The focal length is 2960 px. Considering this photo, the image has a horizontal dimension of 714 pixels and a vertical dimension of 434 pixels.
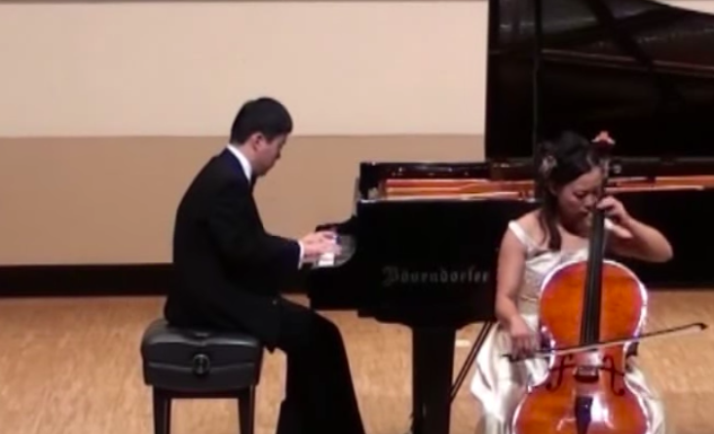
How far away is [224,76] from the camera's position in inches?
527

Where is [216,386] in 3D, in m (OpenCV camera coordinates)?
(-0.39, 0.48, 8.30)

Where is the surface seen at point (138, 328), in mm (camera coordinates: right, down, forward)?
(-959, 488, 13000)

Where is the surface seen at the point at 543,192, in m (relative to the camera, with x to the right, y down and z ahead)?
(0.50, -0.07, 8.01)

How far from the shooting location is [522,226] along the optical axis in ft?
26.1

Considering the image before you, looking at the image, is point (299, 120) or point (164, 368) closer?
point (164, 368)

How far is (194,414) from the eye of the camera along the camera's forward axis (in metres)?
10.5

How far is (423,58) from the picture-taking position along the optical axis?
44.0 ft

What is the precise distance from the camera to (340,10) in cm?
1334

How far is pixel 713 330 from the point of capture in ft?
41.5

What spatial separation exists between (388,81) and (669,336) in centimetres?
199

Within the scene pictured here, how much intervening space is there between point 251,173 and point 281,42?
491 cm

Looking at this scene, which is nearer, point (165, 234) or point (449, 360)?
point (449, 360)

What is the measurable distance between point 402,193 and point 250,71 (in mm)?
4565

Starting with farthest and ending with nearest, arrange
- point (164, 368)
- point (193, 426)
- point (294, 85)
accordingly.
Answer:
1. point (294, 85)
2. point (193, 426)
3. point (164, 368)

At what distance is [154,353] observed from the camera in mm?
8289

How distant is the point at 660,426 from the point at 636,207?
110 centimetres

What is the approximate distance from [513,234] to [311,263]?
0.70m

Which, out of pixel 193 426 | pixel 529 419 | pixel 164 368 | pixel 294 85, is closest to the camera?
pixel 529 419

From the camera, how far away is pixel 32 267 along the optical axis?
1397 centimetres

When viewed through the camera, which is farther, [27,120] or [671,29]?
[27,120]

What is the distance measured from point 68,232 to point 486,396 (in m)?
6.13

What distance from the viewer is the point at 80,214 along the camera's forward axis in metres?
13.8
